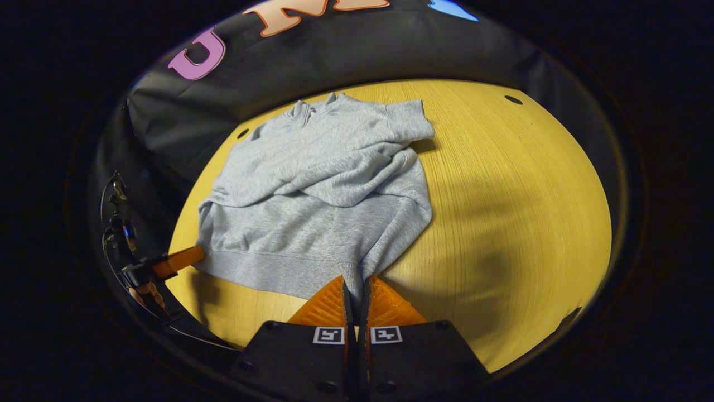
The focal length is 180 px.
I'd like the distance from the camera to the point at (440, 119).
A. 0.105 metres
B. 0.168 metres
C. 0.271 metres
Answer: C.
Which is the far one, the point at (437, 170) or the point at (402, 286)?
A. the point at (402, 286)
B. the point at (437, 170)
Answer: B.
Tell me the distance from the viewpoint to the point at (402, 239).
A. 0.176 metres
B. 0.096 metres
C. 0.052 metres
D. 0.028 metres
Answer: A.
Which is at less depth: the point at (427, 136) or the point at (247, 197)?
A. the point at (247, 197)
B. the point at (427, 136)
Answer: B.
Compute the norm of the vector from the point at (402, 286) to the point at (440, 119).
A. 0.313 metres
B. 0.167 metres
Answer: A.
